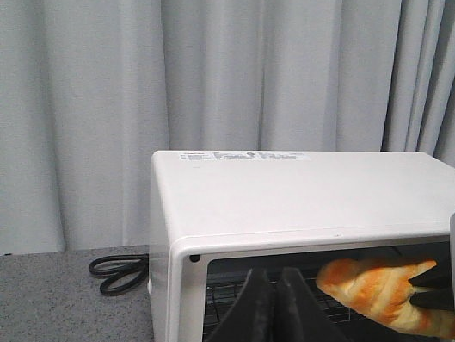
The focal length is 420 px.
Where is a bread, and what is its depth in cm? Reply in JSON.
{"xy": [371, 286], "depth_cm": 33.4}
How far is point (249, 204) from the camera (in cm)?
35.4
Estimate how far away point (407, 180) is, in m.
0.457
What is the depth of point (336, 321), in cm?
47.7
